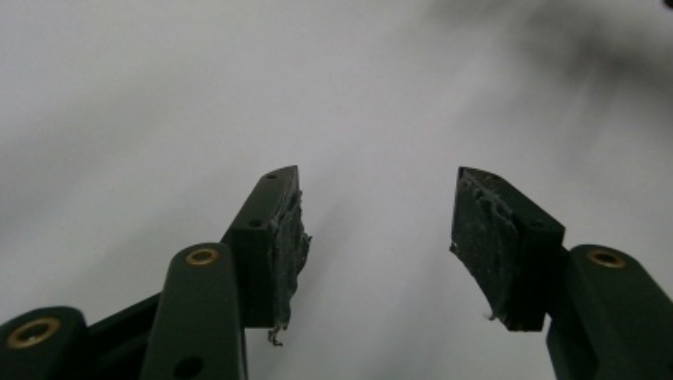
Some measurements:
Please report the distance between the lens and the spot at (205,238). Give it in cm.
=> Looks like 13.4 cm.
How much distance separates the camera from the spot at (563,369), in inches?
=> Its depth is about 2.7 in.
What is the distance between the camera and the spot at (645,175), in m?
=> Its depth is about 0.200 m.
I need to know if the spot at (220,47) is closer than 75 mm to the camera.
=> no
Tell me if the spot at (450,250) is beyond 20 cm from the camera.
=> no
